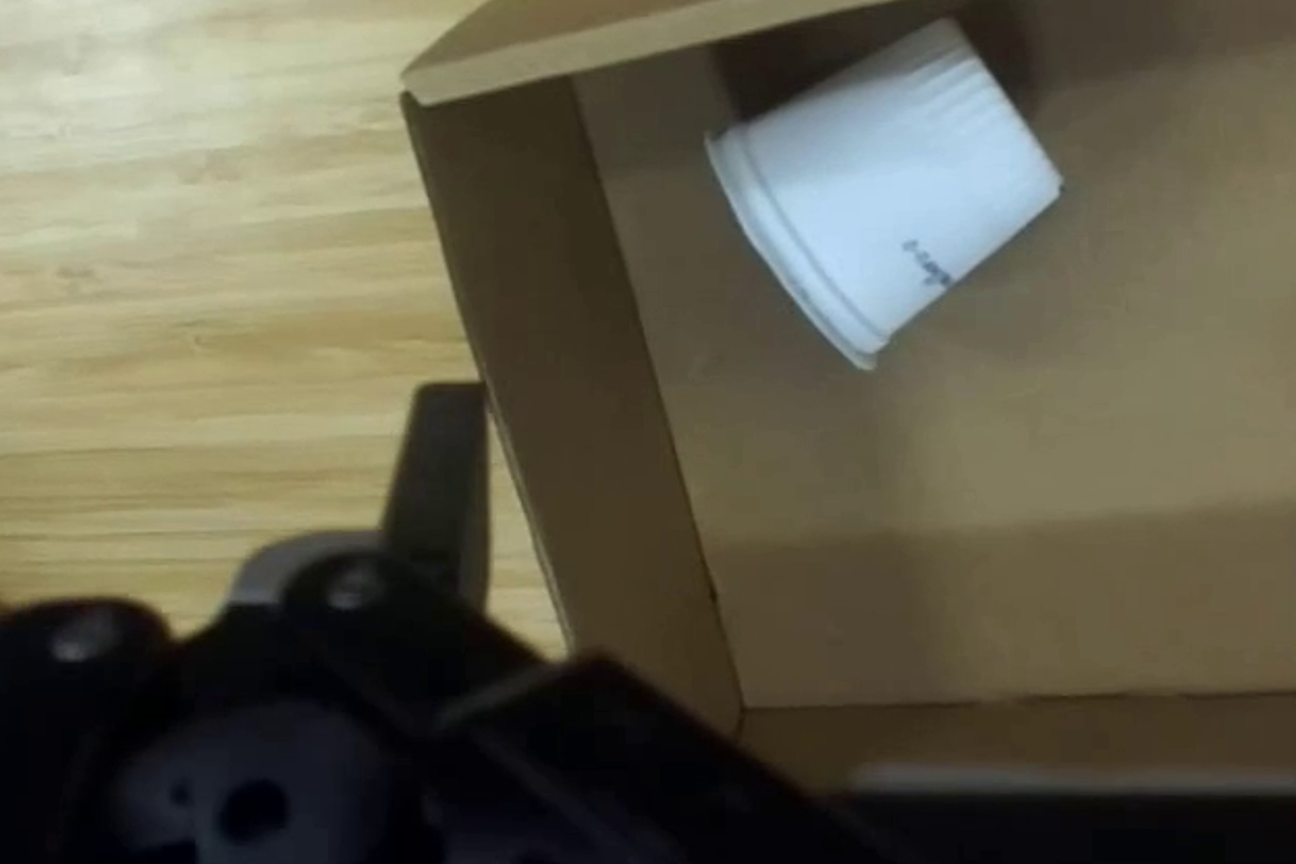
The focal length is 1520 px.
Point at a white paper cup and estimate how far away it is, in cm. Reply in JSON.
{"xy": [889, 198], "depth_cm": 24.6}
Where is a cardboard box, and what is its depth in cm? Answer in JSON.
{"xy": [584, 391], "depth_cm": 28.4}
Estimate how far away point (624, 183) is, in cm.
30.4
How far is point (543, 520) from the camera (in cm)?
26.1
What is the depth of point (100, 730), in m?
0.098
